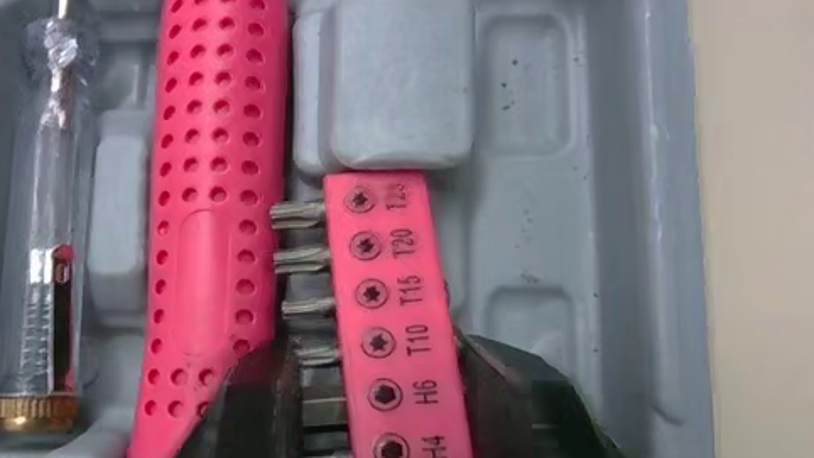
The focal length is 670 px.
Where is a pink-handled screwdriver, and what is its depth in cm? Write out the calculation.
Position in the image: (225, 34)
Endpoints: (150, 198), (269, 207)
Apparent span = √((269 − 150)² + (207 − 198)²) = 119 px
Actual span ≈ 1.9 cm
Distance from the camera = focal length × actual span / apparent span = 670 × 1.9 / 119 = 10.7 cm
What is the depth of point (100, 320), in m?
0.111
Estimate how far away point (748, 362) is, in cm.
10.3
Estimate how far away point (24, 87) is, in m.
0.114
